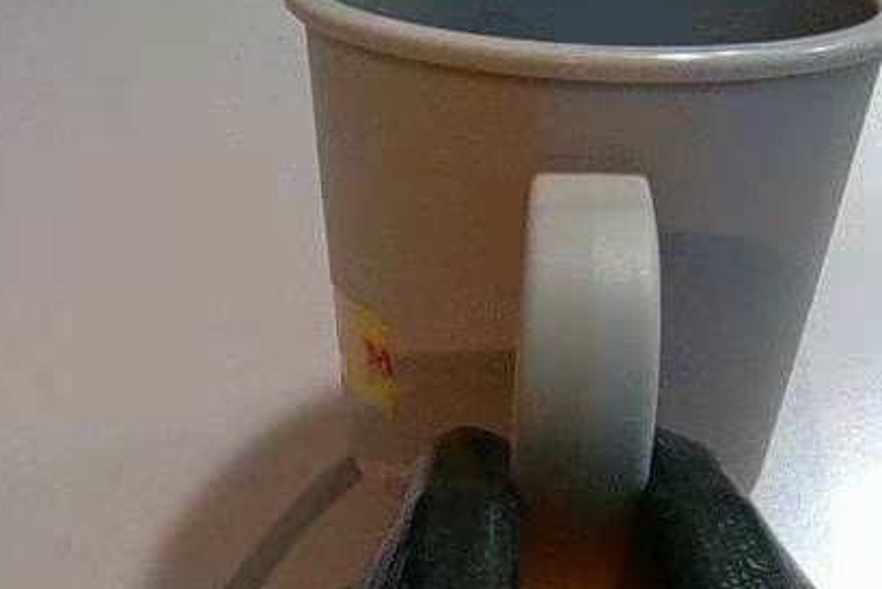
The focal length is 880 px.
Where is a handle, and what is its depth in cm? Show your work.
Pixel: (594, 313)
Opposite edges: (514, 389), (656, 398)
Size in pixels = √((656 − 514)² + (398 − 389)²) = 142 px
True size ≈ 1.3 cm
Distance from the camera = focal length × true size ÷ size in pixels = 880 × 1.3 ÷ 142 = 8.1 cm
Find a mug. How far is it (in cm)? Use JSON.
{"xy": [559, 119], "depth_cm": 9.4}
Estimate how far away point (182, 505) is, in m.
0.18
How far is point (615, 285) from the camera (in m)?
0.08
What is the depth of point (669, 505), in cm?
7.6
